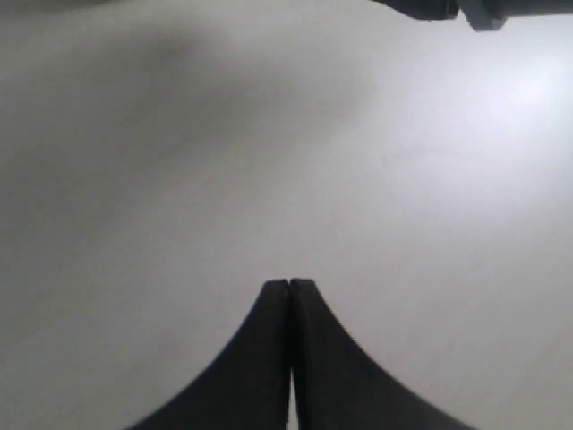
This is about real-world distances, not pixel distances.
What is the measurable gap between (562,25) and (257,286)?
0.331 meters

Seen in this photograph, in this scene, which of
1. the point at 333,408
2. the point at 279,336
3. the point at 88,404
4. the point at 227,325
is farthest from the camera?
the point at 227,325

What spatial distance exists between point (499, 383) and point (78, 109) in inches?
9.68

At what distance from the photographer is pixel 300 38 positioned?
0.246m

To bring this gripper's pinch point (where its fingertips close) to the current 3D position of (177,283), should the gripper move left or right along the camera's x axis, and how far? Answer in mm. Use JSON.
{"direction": "left", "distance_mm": 47}

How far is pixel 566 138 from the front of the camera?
313 mm

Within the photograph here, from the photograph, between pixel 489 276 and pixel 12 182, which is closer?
pixel 12 182

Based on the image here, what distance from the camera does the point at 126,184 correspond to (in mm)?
188

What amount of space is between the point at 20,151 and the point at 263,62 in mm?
121

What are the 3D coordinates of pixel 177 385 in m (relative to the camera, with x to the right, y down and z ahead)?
(-0.042, 0.075, 0.175)

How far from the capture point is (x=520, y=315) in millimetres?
252

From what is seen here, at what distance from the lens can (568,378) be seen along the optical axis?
254mm

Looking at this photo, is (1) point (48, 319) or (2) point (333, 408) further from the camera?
(1) point (48, 319)

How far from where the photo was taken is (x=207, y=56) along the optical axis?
0.720 feet

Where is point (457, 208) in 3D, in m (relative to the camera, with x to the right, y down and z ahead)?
(0.099, 0.008, 0.256)

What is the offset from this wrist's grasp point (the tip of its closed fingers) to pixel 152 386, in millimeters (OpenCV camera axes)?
(-53, 42, 52)

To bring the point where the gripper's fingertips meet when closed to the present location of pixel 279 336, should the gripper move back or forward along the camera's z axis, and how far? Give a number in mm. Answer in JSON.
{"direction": "back", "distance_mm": 33}

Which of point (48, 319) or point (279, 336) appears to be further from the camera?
point (48, 319)

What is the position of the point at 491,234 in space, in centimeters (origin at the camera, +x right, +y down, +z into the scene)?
(12.1, 2.3, 26.1)

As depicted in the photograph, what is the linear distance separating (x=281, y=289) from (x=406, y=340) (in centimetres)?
13.6

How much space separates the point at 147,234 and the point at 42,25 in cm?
10.1

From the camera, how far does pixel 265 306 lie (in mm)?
98

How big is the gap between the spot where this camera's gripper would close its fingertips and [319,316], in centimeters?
2.7

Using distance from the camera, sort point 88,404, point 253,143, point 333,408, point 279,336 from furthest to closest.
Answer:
point 253,143, point 88,404, point 279,336, point 333,408

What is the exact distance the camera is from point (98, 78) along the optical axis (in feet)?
0.641

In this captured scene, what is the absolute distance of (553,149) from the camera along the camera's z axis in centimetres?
30.4
